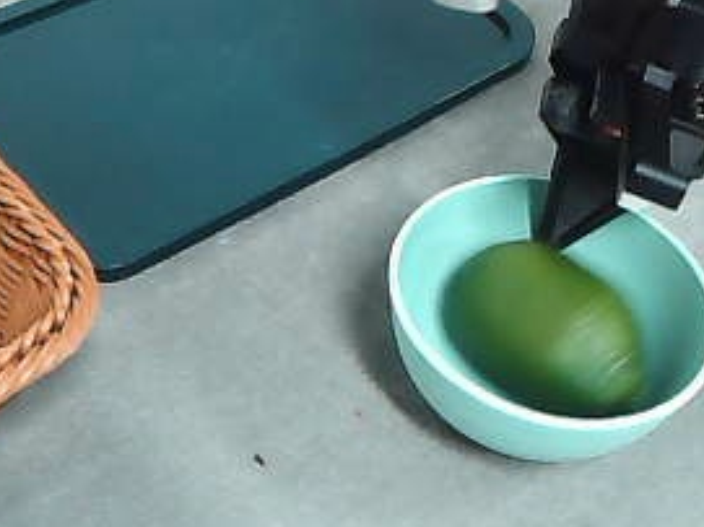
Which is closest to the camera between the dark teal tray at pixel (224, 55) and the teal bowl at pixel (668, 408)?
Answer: the teal bowl
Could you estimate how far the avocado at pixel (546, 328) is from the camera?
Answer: 42.7 centimeters
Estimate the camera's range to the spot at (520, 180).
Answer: 45.9 centimeters
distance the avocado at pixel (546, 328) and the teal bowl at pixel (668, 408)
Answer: 5.2 centimeters
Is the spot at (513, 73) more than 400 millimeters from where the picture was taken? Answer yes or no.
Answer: yes
